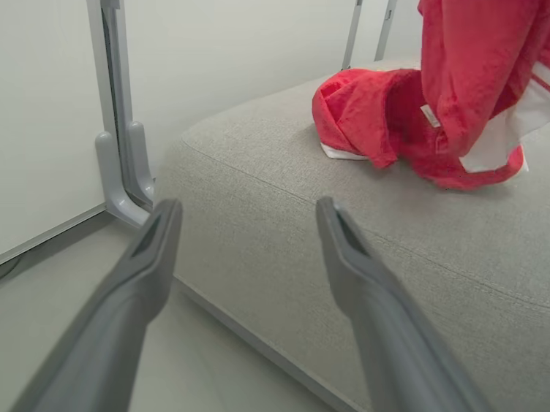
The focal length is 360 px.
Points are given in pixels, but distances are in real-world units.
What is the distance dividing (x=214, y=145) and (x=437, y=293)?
1.035 ft

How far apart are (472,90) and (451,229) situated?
13.8cm

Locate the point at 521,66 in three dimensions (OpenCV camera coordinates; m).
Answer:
(0.190, -0.108, 0.270)

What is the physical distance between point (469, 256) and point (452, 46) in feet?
0.605

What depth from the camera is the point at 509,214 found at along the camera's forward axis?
36.8cm

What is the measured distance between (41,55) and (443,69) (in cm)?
59.3

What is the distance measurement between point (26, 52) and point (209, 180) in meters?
0.378

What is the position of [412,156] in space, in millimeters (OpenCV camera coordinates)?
(154, -55, 399)

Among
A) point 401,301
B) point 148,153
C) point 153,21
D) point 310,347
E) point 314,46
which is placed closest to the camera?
point 401,301

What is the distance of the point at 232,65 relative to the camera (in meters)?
0.941

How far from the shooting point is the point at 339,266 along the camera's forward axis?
7.9 centimetres

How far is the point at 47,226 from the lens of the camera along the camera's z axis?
0.682m

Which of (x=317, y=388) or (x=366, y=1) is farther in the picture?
(x=366, y=1)

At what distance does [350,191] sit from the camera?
390 millimetres

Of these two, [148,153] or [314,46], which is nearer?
[148,153]

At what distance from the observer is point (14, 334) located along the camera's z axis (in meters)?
0.587

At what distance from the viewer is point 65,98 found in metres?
0.609

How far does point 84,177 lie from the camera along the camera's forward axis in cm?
70.9

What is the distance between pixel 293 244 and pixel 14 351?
0.514 meters

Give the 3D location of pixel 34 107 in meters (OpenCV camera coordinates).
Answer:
(-0.406, -0.167, 0.568)

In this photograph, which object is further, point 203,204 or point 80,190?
point 80,190

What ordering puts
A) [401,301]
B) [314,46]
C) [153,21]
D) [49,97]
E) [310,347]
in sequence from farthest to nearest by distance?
[314,46] > [153,21] > [49,97] > [310,347] > [401,301]

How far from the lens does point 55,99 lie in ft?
1.948
